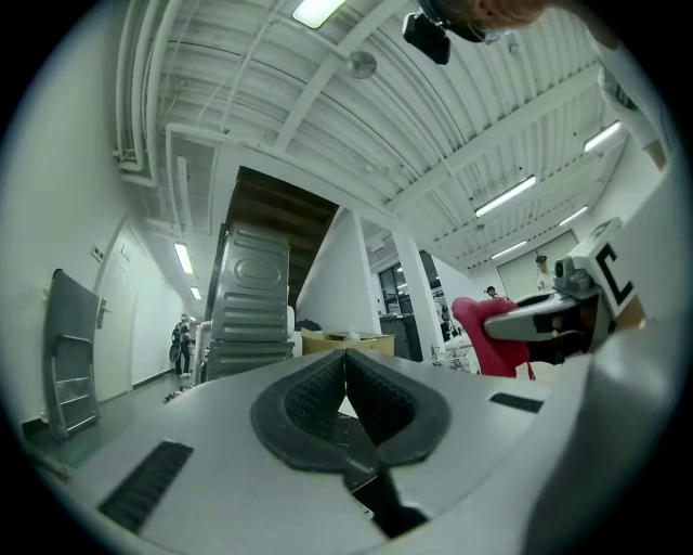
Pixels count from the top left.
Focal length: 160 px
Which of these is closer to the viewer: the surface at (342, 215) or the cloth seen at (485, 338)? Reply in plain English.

Looking at the surface at (342, 215) and the cloth seen at (485, 338), what sits nearer the lens is the cloth seen at (485, 338).

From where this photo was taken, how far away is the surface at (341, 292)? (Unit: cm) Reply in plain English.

The surface at (341, 292) is at a depth of 194.3 cm.

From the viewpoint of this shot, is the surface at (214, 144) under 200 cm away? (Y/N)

Y.

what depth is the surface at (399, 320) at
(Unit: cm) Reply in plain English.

Looking through the camera, the surface at (399, 320) is about 190.7 cm away.

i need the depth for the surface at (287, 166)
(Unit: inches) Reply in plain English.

The range from the camera to the surface at (287, 166) is 53.0 in.

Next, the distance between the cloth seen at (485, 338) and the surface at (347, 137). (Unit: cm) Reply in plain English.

Taking depth into account, the cloth seen at (485, 338) and the surface at (347, 137) are 189.6 cm apart.

